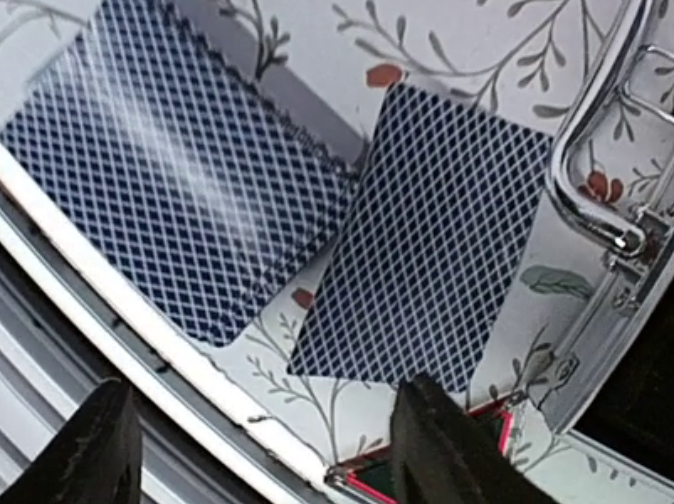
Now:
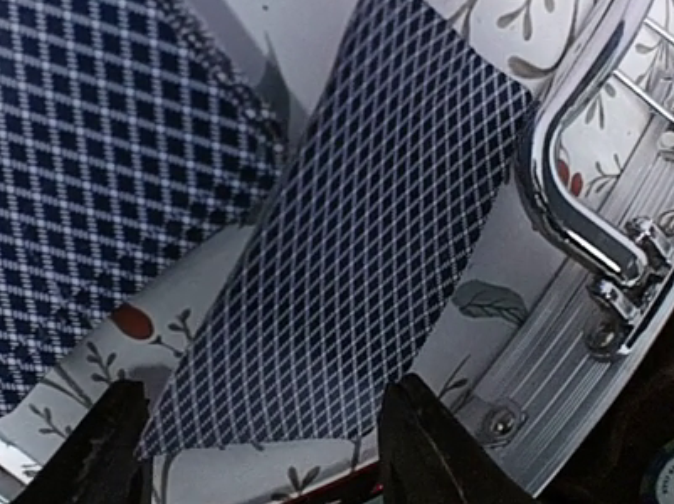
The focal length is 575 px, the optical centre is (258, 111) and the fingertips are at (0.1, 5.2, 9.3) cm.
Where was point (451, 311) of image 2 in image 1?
[520, 291]
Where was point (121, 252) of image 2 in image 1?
[284, 249]
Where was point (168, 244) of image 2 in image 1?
[308, 243]
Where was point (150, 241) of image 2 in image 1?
[298, 242]
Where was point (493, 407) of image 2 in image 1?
[561, 360]
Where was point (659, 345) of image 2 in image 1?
[668, 302]
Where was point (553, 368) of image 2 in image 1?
[597, 326]
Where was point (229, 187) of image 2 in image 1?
[334, 209]
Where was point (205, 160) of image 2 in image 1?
[319, 197]
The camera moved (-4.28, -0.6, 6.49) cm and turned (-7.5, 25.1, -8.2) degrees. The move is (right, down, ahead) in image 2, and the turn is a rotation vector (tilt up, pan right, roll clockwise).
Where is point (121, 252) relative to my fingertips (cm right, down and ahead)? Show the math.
Same point in image 1: (284, 249)
Lens distortion: small
Without the rotation = (284, 249) rotated by (7.5, -25.1, 8.2) degrees = (6, 162)
Shift in x = 6 - 121 = -115 px
Pixels from centre = 6 - 258 = -252 px
Depth = (focal length × move right - pixels from centre × move ahead) / shift = (575 × (-4.28) - (-252) × 6.49) / (-115) = (-2461 - (-1635.48)) / (-115) = -825.52 / (-115) = 7.2 cm
Right of the camera = (x - centre x) × depth / focal length = (121 - 258) × 7.2 / 575 = -1.7 cm
Down from the camera = (y - centre y) × depth / focal length = (252 - 111) × 7.2 / 575 = 1.8 cm
Offset = (right, down, depth) - fingertips = (-1.7, 1.8, 7.2) - (0.1, 5.2, 9.3) = (-1.8, -3.4, -2.1) cm
Between the fingers? no
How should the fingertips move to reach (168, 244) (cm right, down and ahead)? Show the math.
Same point in image 1: (308, 243)
Lens distortion: small
Without the rotation = (308, 243) rotated by (7.5, -25.1, 8.2) degrees = (34, 158)
Shift in x = 34 - 168 = -134 px
Pixels from centre = 34 - 258 = -224 px
Depth = (focal length × move right - pixels from centre × move ahead) / shift = (575 × (-4.28) - (-224) × 6.49) / (-134) = (-2461 - (-1453.76)) / (-134) = -1007.24 / (-134) = 7.5 cm
Right of the camera = (x - centre x) × depth / focal length = (168 - 258) × 7.5 / 575 = -1.2 cm
Down from the camera = (y - centre y) × depth / focal length = (244 - 111) × 7.5 / 575 = 1.7 cm
Offset = (right, down, depth) - fingertips = (-1.2, 1.7, 7.5) - (0.1, 5.2, 9.3) = (-1.3, -3.5, -1.8) cm
Between the fingers? no
